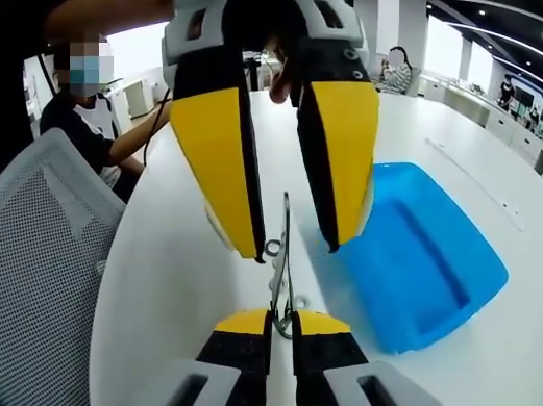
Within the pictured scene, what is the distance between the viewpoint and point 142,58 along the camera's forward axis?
3.006m

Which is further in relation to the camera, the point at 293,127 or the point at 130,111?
the point at 130,111

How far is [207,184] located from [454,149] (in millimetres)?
553

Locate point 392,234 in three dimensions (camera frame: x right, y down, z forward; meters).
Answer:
(0.123, 0.032, 0.199)

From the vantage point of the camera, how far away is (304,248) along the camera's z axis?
19.8 cm

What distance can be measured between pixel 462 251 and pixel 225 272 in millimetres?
221

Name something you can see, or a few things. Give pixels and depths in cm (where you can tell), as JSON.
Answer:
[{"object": "small washer", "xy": [271, 248], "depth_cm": 19.9}, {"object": "thin metal tweezers", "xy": [285, 270]}, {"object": "person", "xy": [85, 104]}]

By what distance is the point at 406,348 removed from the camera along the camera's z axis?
8.9cm

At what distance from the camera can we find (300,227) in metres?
0.218

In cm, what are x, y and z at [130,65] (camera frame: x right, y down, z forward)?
(-275.3, -268.6, 298.6)

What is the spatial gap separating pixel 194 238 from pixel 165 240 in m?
0.034

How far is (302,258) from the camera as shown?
18.9cm

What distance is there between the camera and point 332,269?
179 mm

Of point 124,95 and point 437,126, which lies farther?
point 124,95

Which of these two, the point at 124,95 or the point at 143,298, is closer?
the point at 143,298

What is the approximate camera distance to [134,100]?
3.059 m

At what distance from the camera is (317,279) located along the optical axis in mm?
172

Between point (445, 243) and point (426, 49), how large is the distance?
5.090m
